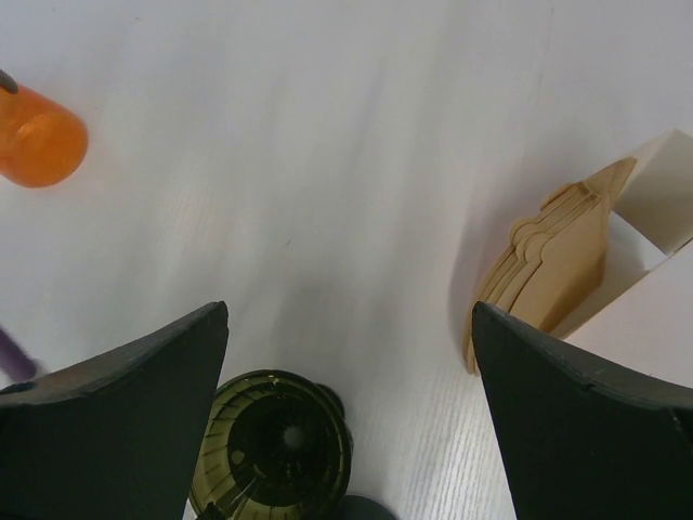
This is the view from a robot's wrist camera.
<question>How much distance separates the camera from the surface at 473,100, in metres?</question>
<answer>roughly 0.39 metres</answer>
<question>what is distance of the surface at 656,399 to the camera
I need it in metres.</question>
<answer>roughly 0.07 metres</answer>
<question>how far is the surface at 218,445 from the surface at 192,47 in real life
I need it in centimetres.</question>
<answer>roughly 39 centimetres</answer>
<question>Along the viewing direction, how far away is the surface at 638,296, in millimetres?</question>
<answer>roughly 337 millimetres</answer>
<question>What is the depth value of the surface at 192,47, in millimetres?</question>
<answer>roughly 439 millimetres</answer>
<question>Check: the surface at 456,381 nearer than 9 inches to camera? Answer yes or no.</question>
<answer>no</answer>
